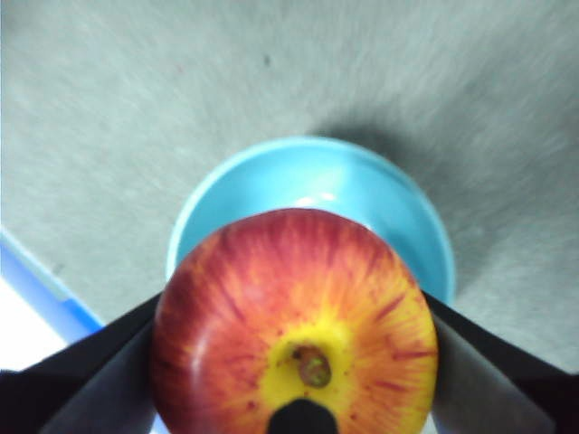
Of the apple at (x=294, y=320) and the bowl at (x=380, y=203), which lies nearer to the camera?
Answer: the apple
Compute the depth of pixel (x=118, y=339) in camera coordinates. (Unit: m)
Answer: about 0.091 m
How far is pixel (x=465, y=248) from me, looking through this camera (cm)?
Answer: about 21.9 cm
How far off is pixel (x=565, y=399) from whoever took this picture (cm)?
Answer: about 6.4 cm
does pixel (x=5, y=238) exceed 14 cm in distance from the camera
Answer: yep
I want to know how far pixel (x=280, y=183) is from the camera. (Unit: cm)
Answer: about 20.4 cm
